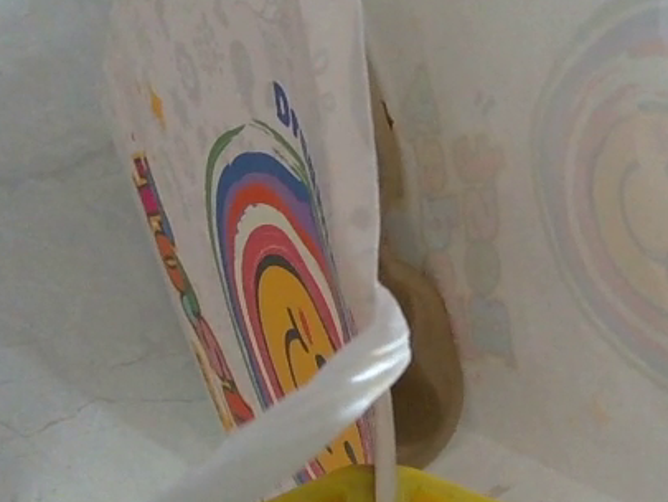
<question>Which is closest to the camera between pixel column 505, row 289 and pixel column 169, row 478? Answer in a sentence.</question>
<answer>That's pixel column 505, row 289.</answer>
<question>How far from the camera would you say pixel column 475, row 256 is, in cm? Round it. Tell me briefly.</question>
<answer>Looks like 19 cm.</answer>
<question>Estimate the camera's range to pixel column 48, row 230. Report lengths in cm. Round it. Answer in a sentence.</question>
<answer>Pixel column 48, row 230 sits about 33 cm away.</answer>
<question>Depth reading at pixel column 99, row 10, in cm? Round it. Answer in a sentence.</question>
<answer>I'd say 37 cm.</answer>
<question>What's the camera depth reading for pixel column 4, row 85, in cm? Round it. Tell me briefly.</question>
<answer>Around 35 cm.</answer>
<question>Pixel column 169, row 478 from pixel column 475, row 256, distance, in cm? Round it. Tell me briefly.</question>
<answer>Around 21 cm.</answer>
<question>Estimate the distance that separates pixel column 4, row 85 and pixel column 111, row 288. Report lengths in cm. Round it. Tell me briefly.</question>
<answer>Somewhere around 12 cm.</answer>
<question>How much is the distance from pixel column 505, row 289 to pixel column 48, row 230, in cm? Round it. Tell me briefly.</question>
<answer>approx 24 cm</answer>
